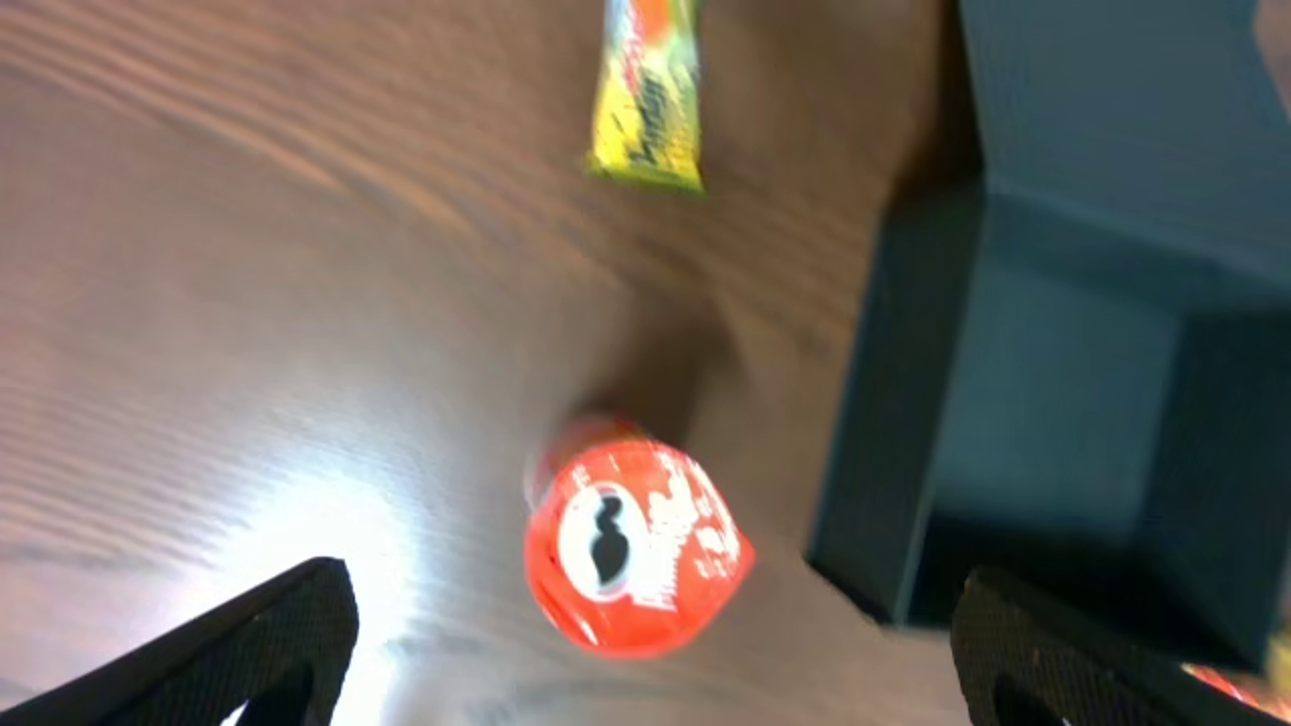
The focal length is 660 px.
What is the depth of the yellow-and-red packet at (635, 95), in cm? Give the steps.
Real span ≈ 4.5 cm
Endpoints: (598, 95), (696, 95)
Span in the image = 696 − 598 = 98 px
Depth = focal length × real span ÷ span in the image = 660 × 4.5 ÷ 98 = 30.3 cm
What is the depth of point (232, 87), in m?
0.276
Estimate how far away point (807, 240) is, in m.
0.329
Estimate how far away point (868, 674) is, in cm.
34.8
